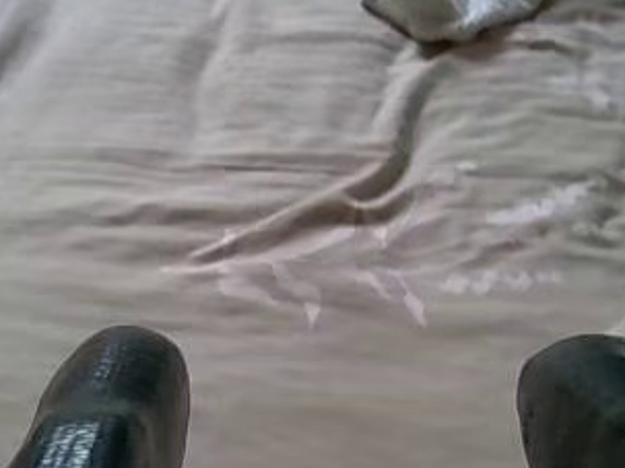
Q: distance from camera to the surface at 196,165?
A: 22.4 inches
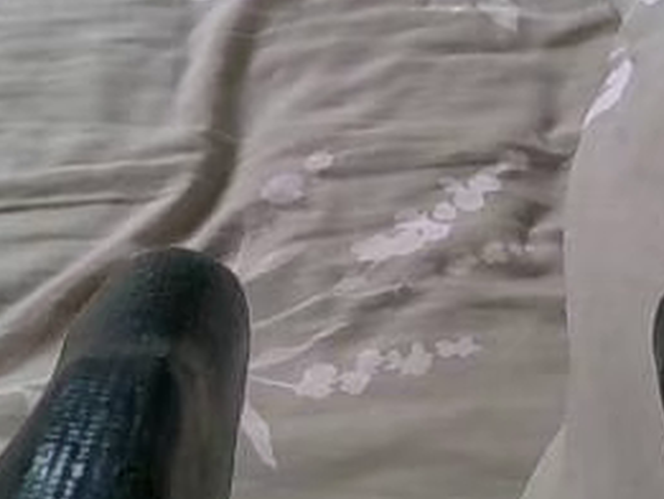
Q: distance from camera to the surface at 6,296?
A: 16.2 inches
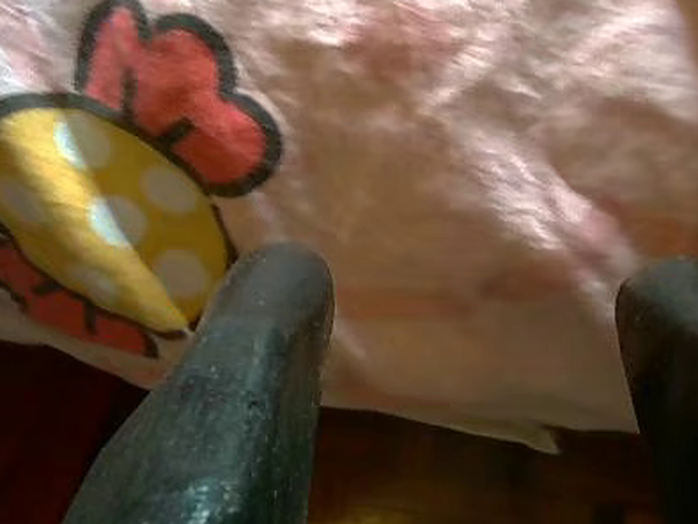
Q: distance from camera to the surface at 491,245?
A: 5.8 inches
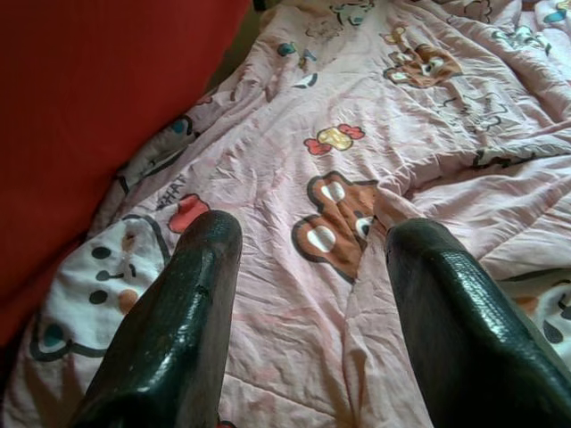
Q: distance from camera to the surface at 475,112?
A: 27.0 inches
